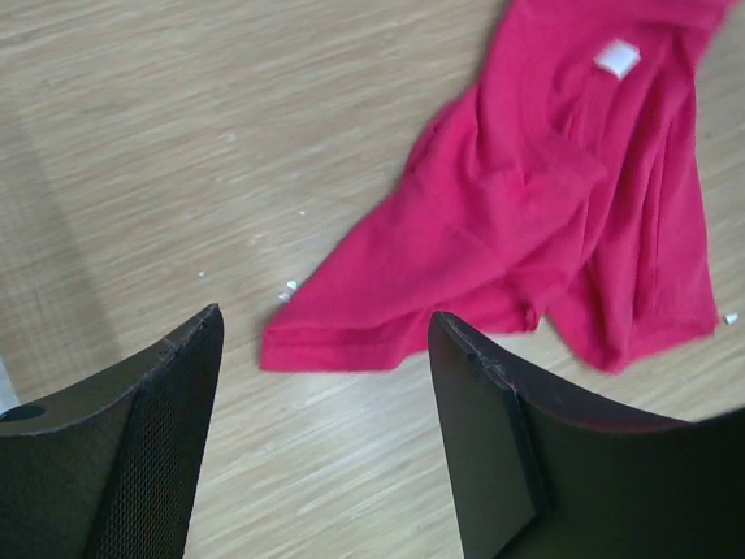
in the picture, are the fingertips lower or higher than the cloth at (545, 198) lower
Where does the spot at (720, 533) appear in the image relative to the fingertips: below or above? below
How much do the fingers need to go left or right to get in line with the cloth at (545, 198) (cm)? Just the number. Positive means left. -15.8
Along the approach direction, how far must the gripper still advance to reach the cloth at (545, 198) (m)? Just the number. 0.192
